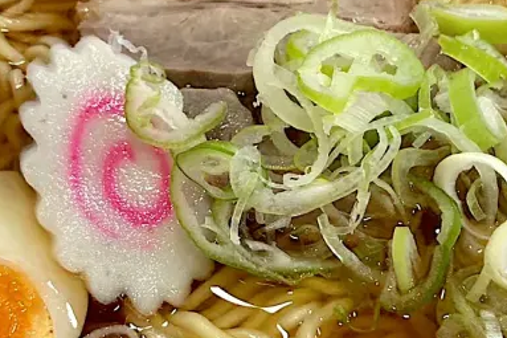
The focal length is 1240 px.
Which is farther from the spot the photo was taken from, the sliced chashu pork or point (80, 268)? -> the sliced chashu pork
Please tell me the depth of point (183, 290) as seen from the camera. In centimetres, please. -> 22.6 centimeters
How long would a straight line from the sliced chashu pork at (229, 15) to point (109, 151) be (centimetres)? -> 4.8 centimeters
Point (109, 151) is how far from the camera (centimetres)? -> 23.1 centimeters
